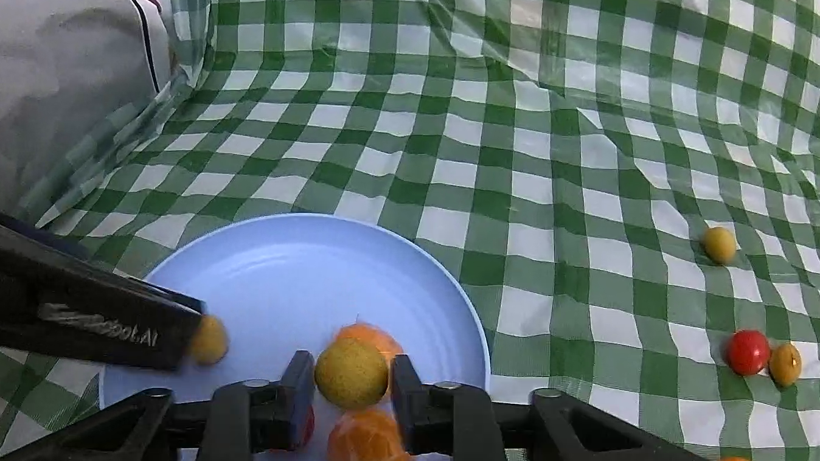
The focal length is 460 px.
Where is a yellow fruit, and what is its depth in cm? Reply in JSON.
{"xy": [351, 370], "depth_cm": 13.4}
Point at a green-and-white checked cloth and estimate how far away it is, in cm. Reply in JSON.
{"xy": [544, 65], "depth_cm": 39.7}
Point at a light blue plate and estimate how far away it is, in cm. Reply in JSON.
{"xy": [283, 281], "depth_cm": 26.8}
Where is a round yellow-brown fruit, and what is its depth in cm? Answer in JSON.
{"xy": [209, 345], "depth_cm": 22.4}
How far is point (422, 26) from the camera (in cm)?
41.5
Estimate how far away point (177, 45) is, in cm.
40.9
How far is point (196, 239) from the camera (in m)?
0.268
